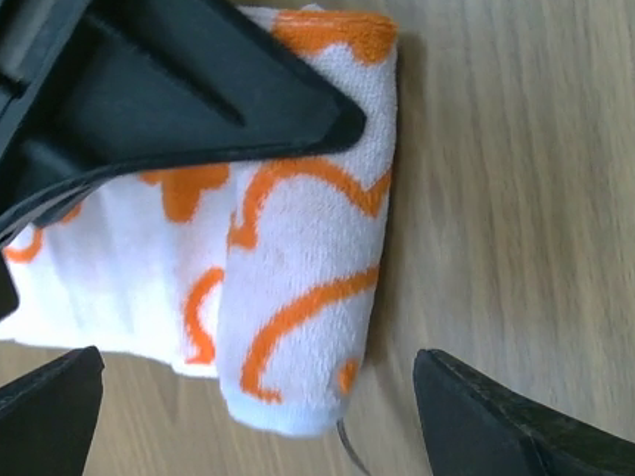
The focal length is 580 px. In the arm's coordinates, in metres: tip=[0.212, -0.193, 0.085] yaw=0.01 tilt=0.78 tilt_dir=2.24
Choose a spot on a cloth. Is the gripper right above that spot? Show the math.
Cloth: pixel (232, 273)
Going straight down, the gripper lands at: (327, 314)
Offset right in the image ≈ -0.036 m
Offset up in the image ≈ 0.008 m
Image right, in the arm's axes = (cos(yaw), sin(yaw)) = (cos(0.01), sin(0.01)) = (1.000, 0.010)
Image up, in the arm's axes = (-sin(yaw), cos(yaw)) = (-0.010, 1.000)
Move = offset right * image right + offset up * image up = -0.036 * (1.000, 0.010) + 0.008 * (-0.010, 1.000) = (-0.036, 0.008) m
New position = tip + move = (0.212, -0.193) + (-0.036, 0.008) = (0.176, -0.185) m
Distance to move = sqrt((-0.036)^2 + 0.008^2) = 0.037 m
Lined up (within 0.02 m)? 0.037 >= 0.02, so no
